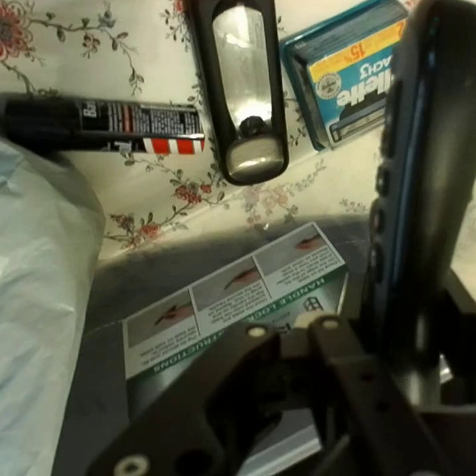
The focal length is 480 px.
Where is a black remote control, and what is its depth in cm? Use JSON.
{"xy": [441, 93], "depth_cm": 12.8}
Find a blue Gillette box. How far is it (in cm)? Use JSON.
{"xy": [335, 55], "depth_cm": 34.7}
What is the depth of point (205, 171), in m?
0.42
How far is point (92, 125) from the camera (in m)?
0.33
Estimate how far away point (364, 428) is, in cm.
8.2
